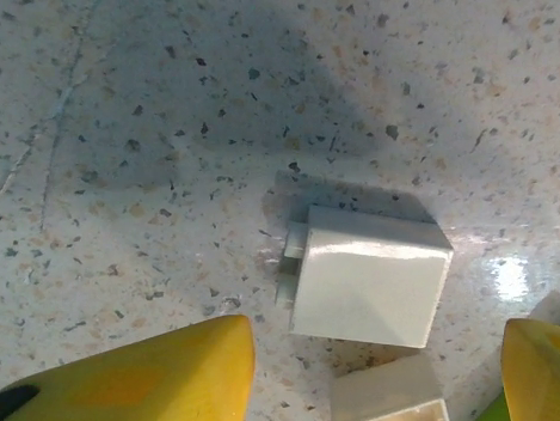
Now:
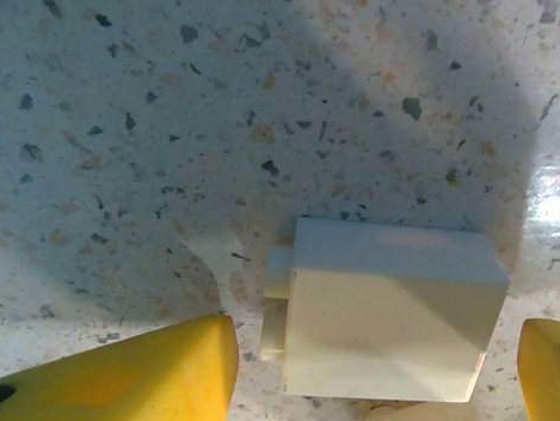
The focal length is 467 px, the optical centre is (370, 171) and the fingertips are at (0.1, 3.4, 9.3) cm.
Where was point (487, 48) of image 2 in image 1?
[441, 96]
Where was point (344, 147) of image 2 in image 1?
[346, 156]
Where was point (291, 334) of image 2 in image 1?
[301, 288]
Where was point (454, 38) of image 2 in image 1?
[420, 89]
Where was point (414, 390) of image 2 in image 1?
[385, 335]
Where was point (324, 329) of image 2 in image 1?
[325, 287]
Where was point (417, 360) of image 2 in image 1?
[389, 311]
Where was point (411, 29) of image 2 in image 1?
[394, 81]
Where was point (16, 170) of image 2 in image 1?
[119, 157]
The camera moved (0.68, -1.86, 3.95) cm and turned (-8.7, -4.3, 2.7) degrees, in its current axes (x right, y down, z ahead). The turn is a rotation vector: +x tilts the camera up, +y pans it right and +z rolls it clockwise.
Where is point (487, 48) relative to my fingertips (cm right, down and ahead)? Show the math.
In image 1: (441, 96)
Lens distortion: small
Without the rotation = (441, 96) rotated by (8.7, 4.3, -2.7) degrees = (475, 15)
Shift in y = 15 - 48 = -33 px
Pixels from centre = 15 - 171 = -156 px
Depth = (focal length · move down - pixels from centre · move ahead) / shift = (467 · (-1.86) - (-156) · 3.95) / (-33) = (-868.62 - (-616.2)) / (-33) = -252.42 / (-33) = 7.6 cm
Right of the camera = (x - centre x) · depth / focal length = (487 - 370) · 7.6 / 467 = 1.9 cm
Down from the camera = (y - centre y) · depth / focal length = (48 - 171) · 7.6 / 467 = -2.0 cm
Offset = (right, down, depth) - fingertips = (1.9, -2.0, 7.6) - (0.1, 3.4, 9.3) = (1.8, -5.4, -1.7) cm
Between the fingers? no
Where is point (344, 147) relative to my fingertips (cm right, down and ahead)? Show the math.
In image 1: (346, 156)
Lens distortion: small
Without the rotation = (346, 156) rotated by (8.7, 4.3, -2.7) degrees = (379, 85)
Shift in y = 85 - 147 = -62 px
Pixels from centre = 85 - 171 = -86 px
Depth = (focal length · move down - pixels from centre · move ahead) / shift = (467 · (-1.86) - (-86) · 3.95) / (-62) = (-868.62 - (-339.7)) / (-62) = -528.92 / (-62) = 8.5 cm
Right of the camera = (x - centre x) · depth / focal length = (344 - 370) · 8.5 / 467 = -0.5 cm
Down from the camera = (y - centre y) · depth / focal length = (147 - 171) · 8.5 / 467 = -0.4 cm
Offset = (right, down, depth) - fingertips = (-0.5, -0.4, 8.5) - (0.1, 3.4, 9.3) = (-0.6, -3.8, -0.8) cm
Between the fingers? no
